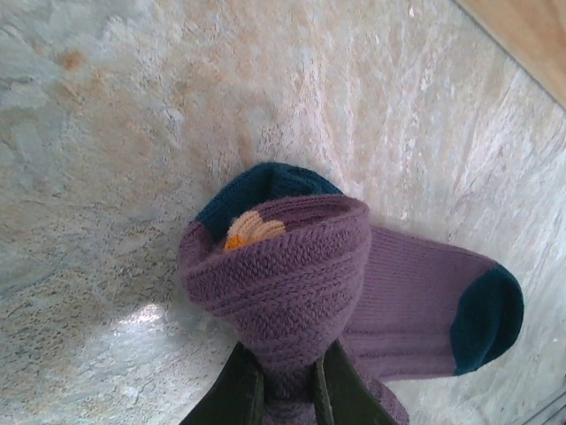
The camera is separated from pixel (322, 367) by 7 cm.
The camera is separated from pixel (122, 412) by 11 cm.
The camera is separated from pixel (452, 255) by 18 cm.
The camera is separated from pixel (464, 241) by 21 cm.
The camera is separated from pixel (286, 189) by 11 cm.
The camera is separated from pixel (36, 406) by 9 cm.
